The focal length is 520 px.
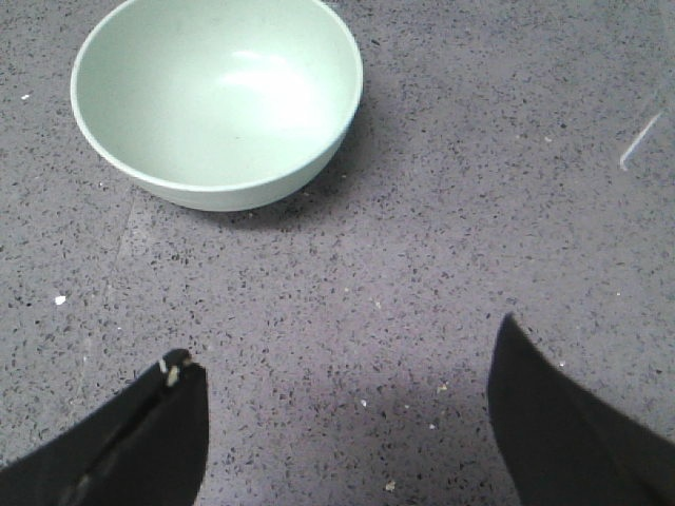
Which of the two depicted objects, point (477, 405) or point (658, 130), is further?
point (658, 130)

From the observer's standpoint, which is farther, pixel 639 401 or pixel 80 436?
pixel 639 401

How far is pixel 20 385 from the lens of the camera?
0.762 feet

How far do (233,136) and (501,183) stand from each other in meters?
0.153

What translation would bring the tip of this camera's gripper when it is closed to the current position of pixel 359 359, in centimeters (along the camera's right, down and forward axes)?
(0.9, 2.4, 12.5)

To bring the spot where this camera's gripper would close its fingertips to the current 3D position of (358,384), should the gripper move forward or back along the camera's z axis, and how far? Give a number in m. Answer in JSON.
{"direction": "forward", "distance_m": 0.120}

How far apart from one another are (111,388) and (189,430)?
0.148 metres

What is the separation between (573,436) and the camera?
3.08 inches

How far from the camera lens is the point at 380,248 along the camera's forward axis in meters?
0.268

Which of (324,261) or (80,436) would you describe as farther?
(324,261)

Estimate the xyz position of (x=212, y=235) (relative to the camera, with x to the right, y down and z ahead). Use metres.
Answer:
(-0.063, -0.003, 0.269)

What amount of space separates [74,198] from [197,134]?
0.073 m

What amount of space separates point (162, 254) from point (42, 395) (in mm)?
81

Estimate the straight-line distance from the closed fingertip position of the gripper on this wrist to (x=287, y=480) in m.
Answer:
0.124

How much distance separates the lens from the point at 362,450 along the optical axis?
0.735ft

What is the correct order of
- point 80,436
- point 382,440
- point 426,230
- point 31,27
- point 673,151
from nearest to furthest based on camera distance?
1. point 80,436
2. point 382,440
3. point 426,230
4. point 673,151
5. point 31,27

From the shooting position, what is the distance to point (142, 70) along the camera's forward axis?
280 millimetres

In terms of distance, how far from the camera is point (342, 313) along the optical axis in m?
0.252

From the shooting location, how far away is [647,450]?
0.071 meters

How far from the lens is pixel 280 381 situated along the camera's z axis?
9.30 inches

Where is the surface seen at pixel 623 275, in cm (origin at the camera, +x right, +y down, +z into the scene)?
(14.7, 1.8, 26.6)

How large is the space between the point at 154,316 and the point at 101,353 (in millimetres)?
27

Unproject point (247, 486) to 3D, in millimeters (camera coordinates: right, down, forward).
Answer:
(-36, 102, 217)

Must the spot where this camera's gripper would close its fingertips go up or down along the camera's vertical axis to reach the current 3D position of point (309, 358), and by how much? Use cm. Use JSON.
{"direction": "down", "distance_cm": 2.3}

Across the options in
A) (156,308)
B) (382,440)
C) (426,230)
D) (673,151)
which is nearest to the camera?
(382,440)

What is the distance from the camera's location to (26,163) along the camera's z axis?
28.5 cm

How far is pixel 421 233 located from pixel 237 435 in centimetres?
13.3
